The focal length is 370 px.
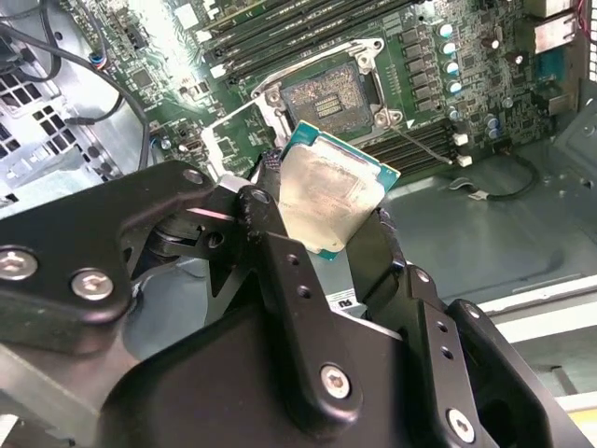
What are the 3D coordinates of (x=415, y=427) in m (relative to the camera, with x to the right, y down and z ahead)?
(0.022, 0.038, 0.068)

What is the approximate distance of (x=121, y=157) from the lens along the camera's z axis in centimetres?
32.9

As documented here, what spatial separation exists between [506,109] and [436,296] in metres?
0.237

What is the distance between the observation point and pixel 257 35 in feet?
0.835

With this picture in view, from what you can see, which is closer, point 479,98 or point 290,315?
point 290,315

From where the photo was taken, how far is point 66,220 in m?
0.069

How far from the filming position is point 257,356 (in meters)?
0.068

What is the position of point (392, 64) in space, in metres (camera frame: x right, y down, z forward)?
(0.069, -0.114, 0.267)

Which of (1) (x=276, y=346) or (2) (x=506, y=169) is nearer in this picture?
(1) (x=276, y=346)

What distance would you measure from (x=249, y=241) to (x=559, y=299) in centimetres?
18.3

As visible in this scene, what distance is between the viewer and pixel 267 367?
0.067 meters

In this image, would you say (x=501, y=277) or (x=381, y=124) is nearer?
(x=501, y=277)

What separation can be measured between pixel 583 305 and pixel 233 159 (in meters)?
0.256

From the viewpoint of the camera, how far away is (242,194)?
112mm

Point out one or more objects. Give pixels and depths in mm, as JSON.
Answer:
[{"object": "socket", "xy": [326, 97], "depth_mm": 278}, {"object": "thin metal locking lever", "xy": [431, 152], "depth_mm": 301}, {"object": "cpu", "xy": [331, 199], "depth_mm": 146}]

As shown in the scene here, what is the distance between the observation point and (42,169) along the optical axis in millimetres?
260

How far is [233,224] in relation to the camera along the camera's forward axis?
107 millimetres

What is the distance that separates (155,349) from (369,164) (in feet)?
0.778
